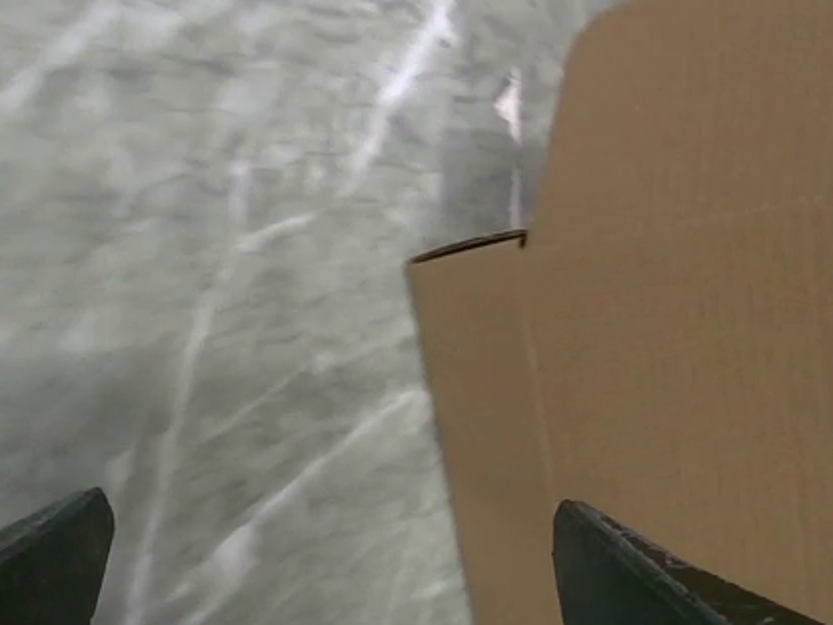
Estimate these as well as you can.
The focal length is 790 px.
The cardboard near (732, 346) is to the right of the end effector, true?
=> yes
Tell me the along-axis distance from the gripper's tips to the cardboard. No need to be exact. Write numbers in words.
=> four centimetres
